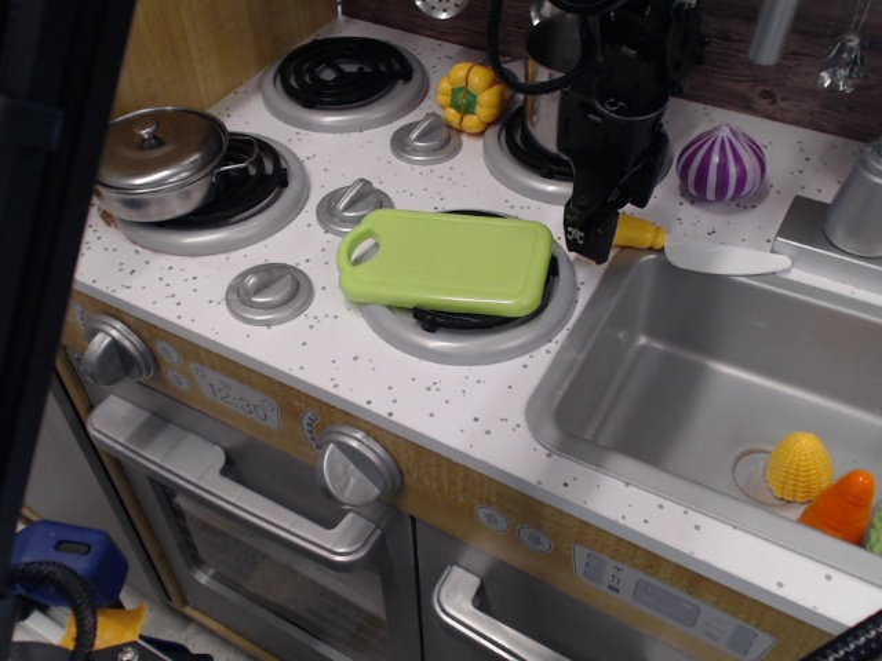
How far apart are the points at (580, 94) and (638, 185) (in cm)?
10.6
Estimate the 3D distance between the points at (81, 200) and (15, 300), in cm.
2.4
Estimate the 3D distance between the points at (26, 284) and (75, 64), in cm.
4.4
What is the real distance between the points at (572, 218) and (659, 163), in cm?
7.5
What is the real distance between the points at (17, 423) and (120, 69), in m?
0.077
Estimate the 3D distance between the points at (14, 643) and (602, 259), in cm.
36.8
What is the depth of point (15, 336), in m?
0.169
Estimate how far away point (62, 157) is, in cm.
16.1
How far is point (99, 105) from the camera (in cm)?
16.3
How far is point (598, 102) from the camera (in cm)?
44.1
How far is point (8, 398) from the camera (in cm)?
17.3
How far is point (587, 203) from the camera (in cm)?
46.3
